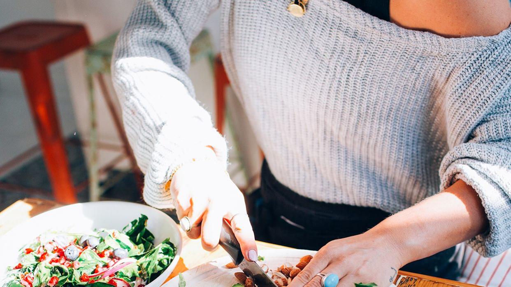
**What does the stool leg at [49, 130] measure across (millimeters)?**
Best guess: 68 mm.

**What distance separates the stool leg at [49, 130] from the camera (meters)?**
The camera is 2.16 m from the stool leg at [49, 130].

